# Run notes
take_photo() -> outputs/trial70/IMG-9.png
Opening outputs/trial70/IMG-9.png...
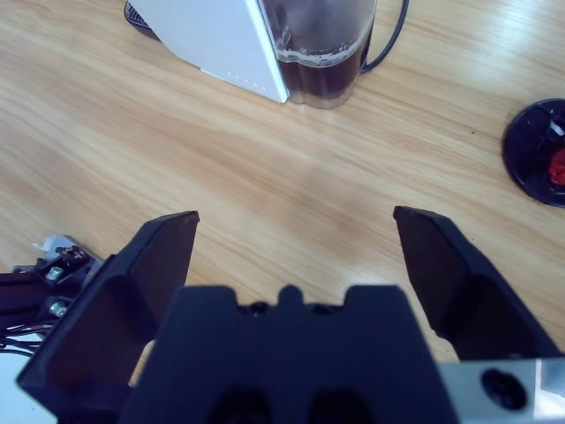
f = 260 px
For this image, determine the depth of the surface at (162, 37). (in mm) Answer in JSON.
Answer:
{"answer_mm": 303}
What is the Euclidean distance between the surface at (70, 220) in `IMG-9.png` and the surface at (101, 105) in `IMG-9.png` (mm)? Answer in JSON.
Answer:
{"answer_mm": 161}
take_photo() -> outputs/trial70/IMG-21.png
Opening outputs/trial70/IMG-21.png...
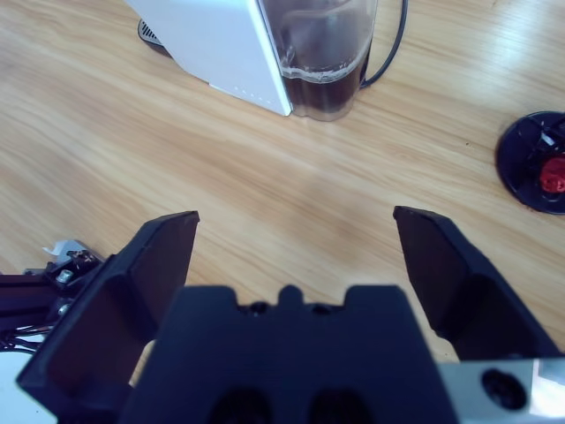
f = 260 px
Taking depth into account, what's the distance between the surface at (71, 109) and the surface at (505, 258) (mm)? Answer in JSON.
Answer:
{"answer_mm": 605}
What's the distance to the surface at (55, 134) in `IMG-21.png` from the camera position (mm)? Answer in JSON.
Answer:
{"answer_mm": 392}
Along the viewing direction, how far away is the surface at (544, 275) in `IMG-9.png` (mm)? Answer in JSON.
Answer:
{"answer_mm": 243}
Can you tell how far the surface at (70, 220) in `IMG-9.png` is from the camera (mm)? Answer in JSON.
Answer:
{"answer_mm": 342}
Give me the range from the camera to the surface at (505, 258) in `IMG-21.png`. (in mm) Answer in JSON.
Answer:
{"answer_mm": 259}
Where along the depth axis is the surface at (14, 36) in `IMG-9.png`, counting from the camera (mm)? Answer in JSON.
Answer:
{"answer_mm": 412}
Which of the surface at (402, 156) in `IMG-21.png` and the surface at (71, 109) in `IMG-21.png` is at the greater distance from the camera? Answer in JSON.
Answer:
{"answer": "surface at (71, 109) in `IMG-21.png`"}
